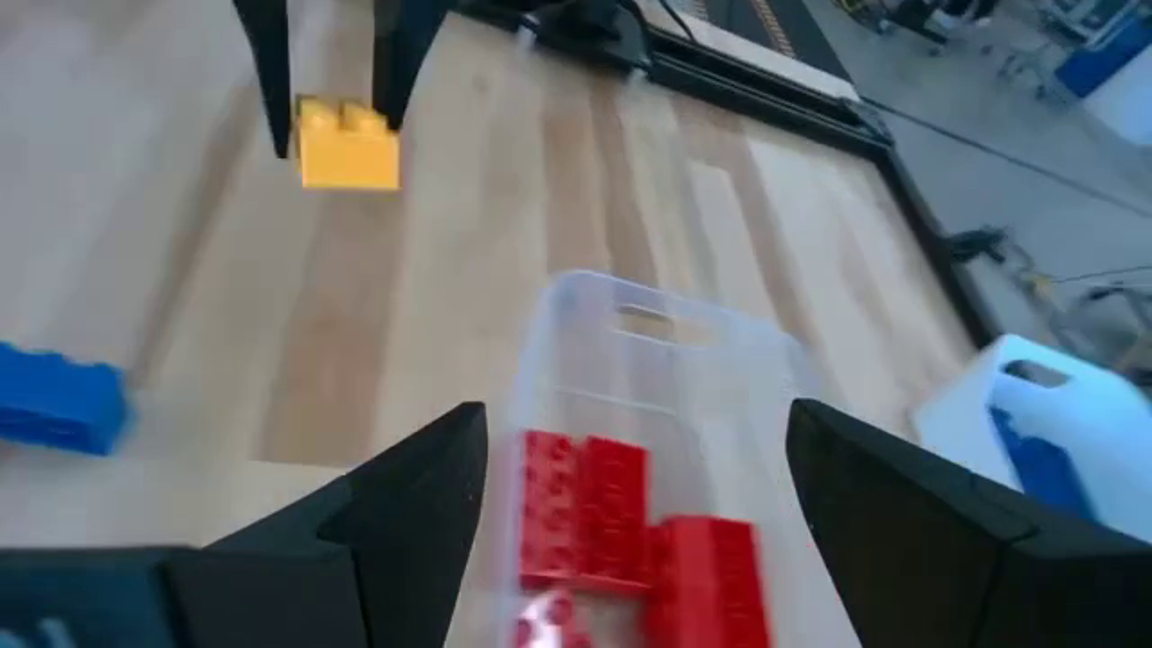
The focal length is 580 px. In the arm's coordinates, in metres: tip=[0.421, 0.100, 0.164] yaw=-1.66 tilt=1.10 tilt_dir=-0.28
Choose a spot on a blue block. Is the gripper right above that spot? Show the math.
Blue block: at (62, 396)
Where the gripper would land: (461, 632)
Gap right in the picture ≈ -0.151 m
Gap up in the picture ≈ 0.051 m
Picture right, in the arm's axes = (cos(yaw), sin(yaw)) = (cos(-1.66), sin(-1.66)) = (-0.089, -0.996)
Picture up, in the arm's axes = (-sin(yaw), cos(yaw)) = (0.996, -0.089)
Move = gap right · picture right + gap up · picture up = -0.151 · (-0.089, -0.996) + 0.051 · (0.996, -0.089) = (0.064, 0.146) m
Goal = tip + move = (0.421, 0.100) + (0.064, 0.146) = (0.485, 0.246) m
Distance to move = √(0.064² + 0.146²) = 0.159 m
Lined up (within 0.02 m)? 0.159 ≥ 0.02, so no
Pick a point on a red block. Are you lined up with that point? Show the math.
Red block: at (706, 611)
Where the gripper would land: (461, 632)
Gap right in the picture ≈ 0.093 m
Gap up in the picture ≈ 0.008 m
Picture right, in the arm's axes = (cos(yaw), sin(yaw)) = (cos(-1.66), sin(-1.66)) = (-0.089, -0.996)
Picture up, in the arm's axes = (-sin(yaw), cos(yaw)) = (0.996, -0.089)
Move = gap right · picture right + gap up · picture up = 0.093 · (-0.089, -0.996) + 0.008 · (0.996, -0.089) = (0.000, -0.093) m
Goal = tip + move = (0.421, 0.100) + (0.000, -0.093) = (0.421, 0.007) m
Distance to move = √(0.000² + (-0.093)²) = 0.093 m
Lined up (within 0.02 m)? 0.093 ≥ 0.02, so no
